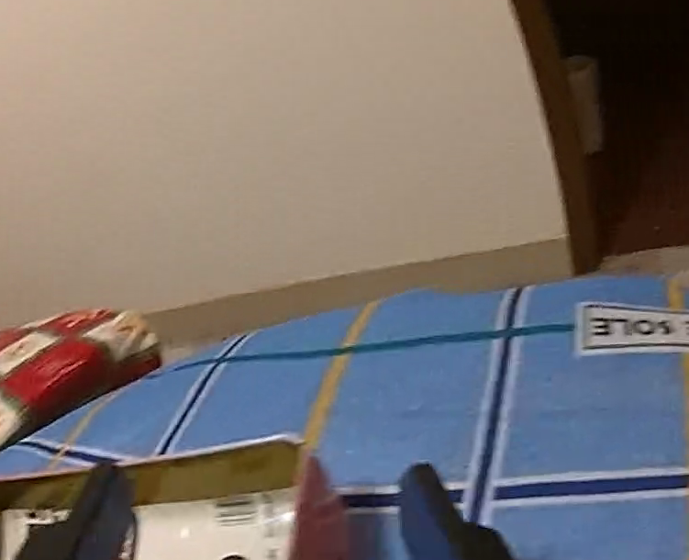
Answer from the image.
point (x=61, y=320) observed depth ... 59.2 centimeters
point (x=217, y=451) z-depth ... 19.2 centimeters
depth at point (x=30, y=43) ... 117.3 centimeters
